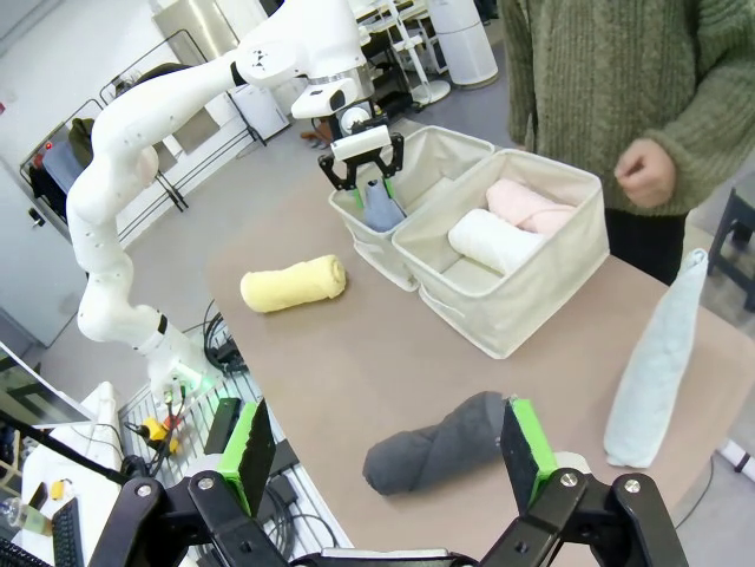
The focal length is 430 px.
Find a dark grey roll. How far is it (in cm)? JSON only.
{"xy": [418, 460], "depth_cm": 49.0}
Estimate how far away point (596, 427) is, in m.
0.49
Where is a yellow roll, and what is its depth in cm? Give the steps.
Location: (313, 280)
Edge pixels: (289, 267), (297, 304)
Apparent size = √((297 − 289)² + (304 − 267)²) = 38 px
True size ≈ 7.5 cm
Depth = focal length × true size ÷ apparent size = 430 × 7.5 ÷ 38 = 84.9 cm
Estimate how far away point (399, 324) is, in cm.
73.8
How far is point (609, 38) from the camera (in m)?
0.50
